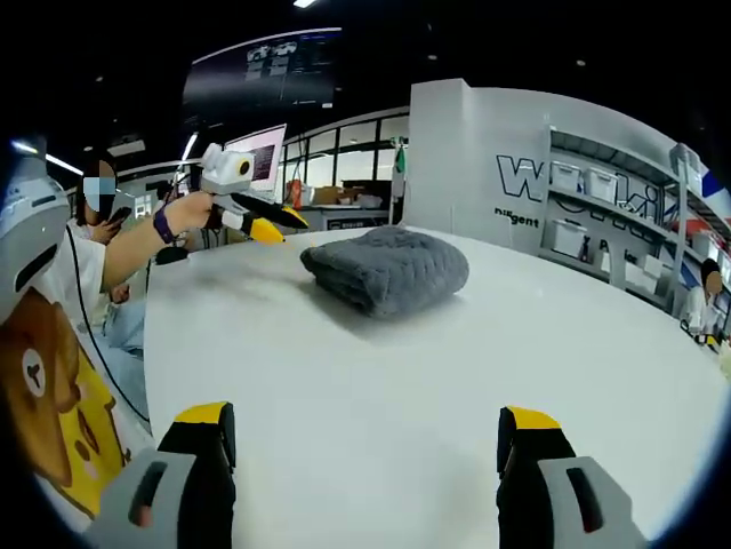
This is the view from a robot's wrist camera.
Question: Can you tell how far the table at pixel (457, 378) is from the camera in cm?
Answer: 19.5

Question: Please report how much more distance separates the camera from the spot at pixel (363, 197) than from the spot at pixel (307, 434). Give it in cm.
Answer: 263.1

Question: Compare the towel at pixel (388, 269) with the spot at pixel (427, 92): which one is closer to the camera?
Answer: towel at pixel (388, 269)

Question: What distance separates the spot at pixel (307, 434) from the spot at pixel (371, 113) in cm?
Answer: 430.7

